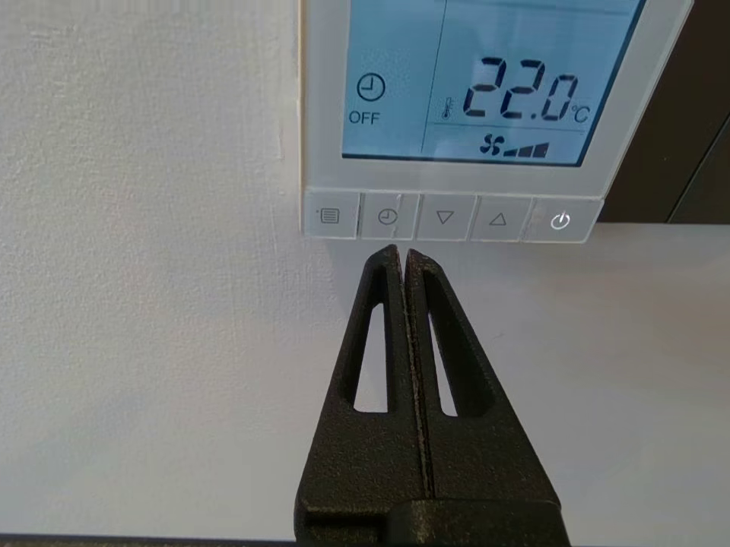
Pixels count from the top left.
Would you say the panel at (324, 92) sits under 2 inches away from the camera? no
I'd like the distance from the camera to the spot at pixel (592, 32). Estimated at 4.4 inches.
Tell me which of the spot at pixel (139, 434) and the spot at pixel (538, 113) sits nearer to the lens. The nearer one is the spot at pixel (538, 113).
